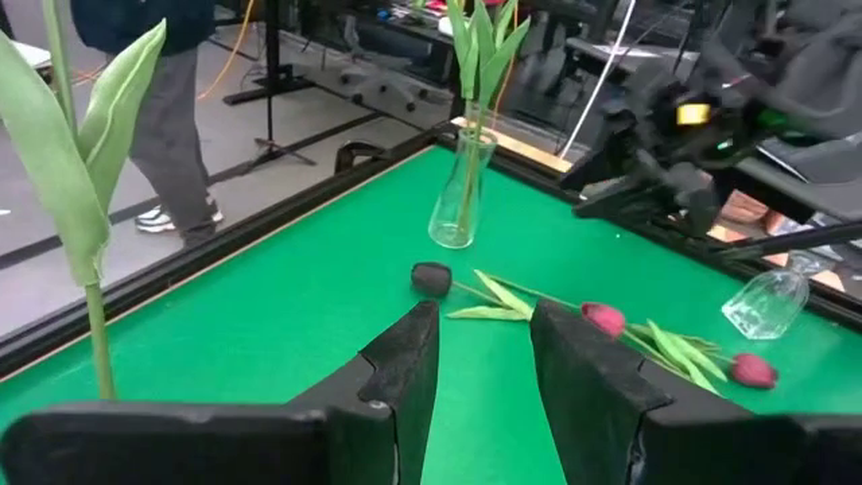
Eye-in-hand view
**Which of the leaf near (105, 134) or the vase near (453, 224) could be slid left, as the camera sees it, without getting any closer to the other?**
The leaf

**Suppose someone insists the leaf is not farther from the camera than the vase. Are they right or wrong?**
Right

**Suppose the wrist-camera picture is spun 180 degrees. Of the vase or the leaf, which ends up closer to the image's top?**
The vase

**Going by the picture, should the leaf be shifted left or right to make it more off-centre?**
Left

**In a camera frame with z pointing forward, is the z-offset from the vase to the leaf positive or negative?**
Negative

